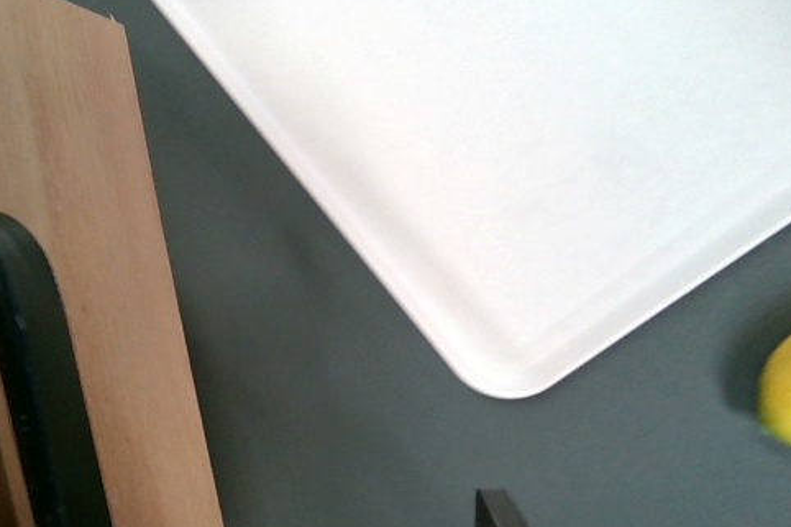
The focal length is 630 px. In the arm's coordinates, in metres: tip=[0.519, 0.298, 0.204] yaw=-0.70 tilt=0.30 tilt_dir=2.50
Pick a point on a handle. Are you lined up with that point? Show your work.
Handle: at (7, 265)
Where the gripper would land: (421, 322)
Offset right in the picture: about -0.034 m
Offset up in the picture: about 0.062 m
Picture right, in the arm's axes = (cos(yaw), sin(yaw)) = (cos(-0.70), sin(-0.70)) = (0.765, -0.644)
Picture up, in the arm's axes = (-sin(yaw), cos(yaw)) = (0.644, 0.765)
Move = offset right * picture right + offset up * picture up = -0.034 * (0.765, -0.644) + 0.062 * (0.644, 0.765) = (0.014, 0.069) m
New position = tip + move = (0.519, 0.298) + (0.014, 0.069) = (0.533, 0.367) m
Distance to move = sqrt(0.014^2 + 0.069^2) = 0.070 m
Lined up (within 0.02 m)? 0.070 >= 0.02, so no
